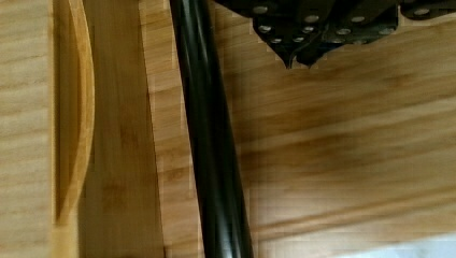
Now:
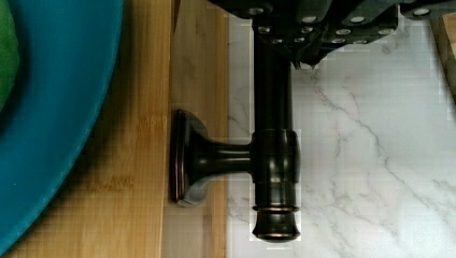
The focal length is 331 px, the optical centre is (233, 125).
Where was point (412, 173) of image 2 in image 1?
out of view
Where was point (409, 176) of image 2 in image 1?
out of view
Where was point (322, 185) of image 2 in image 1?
out of view
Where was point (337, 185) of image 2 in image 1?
out of view
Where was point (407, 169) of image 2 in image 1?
out of view
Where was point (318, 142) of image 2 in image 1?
out of view
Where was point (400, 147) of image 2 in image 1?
out of view
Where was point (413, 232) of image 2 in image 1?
out of view
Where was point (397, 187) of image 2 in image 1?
out of view
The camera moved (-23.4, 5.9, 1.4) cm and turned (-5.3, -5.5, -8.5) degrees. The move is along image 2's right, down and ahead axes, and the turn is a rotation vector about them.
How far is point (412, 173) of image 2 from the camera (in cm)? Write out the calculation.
Match in image 1: out of view, so can't triangulate
Depth ≈ 21.8 cm
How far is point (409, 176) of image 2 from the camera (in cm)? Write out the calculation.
Match in image 1: out of view, so can't triangulate
Depth ≈ 21.8 cm
